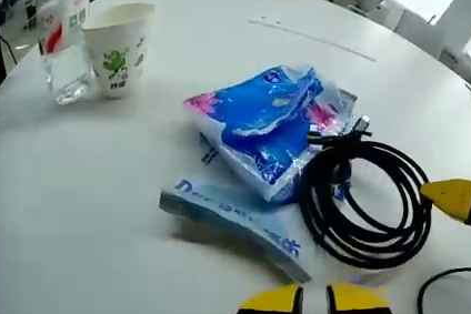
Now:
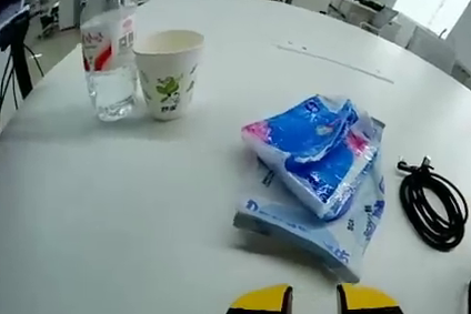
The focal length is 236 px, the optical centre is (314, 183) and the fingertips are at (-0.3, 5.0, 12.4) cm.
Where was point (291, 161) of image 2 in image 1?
[229, 133]
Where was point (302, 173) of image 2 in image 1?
[247, 149]
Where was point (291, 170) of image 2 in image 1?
[231, 144]
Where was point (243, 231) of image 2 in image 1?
[175, 216]
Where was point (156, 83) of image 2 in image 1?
[102, 59]
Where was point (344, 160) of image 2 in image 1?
[303, 135]
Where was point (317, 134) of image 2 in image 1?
[272, 106]
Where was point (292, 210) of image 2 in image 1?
[235, 192]
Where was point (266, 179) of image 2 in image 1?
[206, 156]
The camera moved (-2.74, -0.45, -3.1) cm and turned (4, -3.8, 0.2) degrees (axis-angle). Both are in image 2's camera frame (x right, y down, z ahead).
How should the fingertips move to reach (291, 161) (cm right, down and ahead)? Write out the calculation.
In image 1: (229, 133)
Lens distortion: too large to triangulate
Depth by eye ≈ 18.2 cm
Right of the camera = (x - centre x) · depth / focal length = (291 - 314) · 18.2 / 236 = -1.8 cm
Down from the camera = (y - centre y) · depth / focal length = (161 - 183) · 18.2 / 236 = -1.7 cm
Offset = (right, down, depth) - fingertips = (-1.8, -1.7, 18.2) - (-0.3, 5.0, 12.4) = (-1.5, -6.7, 5.8) cm
Between the fingers? no
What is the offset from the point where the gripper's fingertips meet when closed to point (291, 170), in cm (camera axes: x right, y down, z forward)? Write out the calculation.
In image 1: (231, 144)
Lens distortion: too large to triangulate
Depth by eye ≈ 18.4 cm
Right of the camera = (x - centre x) · depth / focal length = (291 - 314) · 18.4 / 236 = -1.8 cm
Down from the camera = (y - centre y) · depth / focal length = (170 - 183) · 18.4 / 236 = -1.0 cm
Offset = (right, down, depth) - fingertips = (-1.8, -1.0, 18.4) - (-0.3, 5.0, 12.4) = (-1.5, -6.0, 6.0) cm
Between the fingers? no
